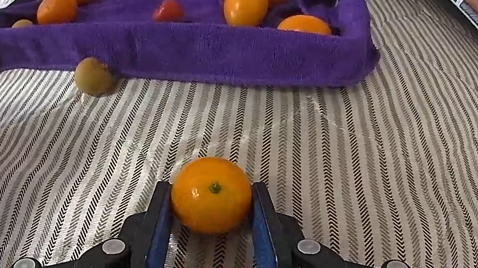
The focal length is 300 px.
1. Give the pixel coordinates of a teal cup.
can't see any teal cup
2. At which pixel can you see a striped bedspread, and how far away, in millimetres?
(399, 173), 131 millimeters
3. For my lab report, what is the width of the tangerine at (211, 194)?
30 millimeters
